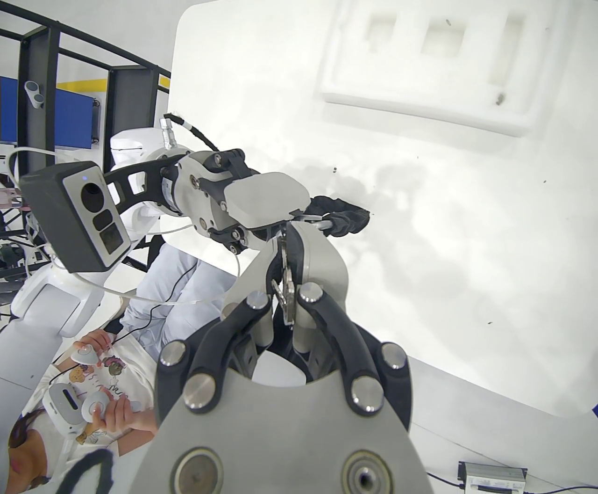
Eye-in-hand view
Distance of the foam tray seen at (420, 100) relative to the spot at (69, 407)? Answer in a sentence. The distance is about 1049 mm.
Estimate depth: the foam tray seen at (420, 100). Answer in a sentence. It's 304 mm away.
Is the spot at (383, 388) less than 100 mm away from where the picture was taken? Yes
Can you tell how far the spot at (494, 58) is from the camera? Tell me briefly. Maybe 262 mm.
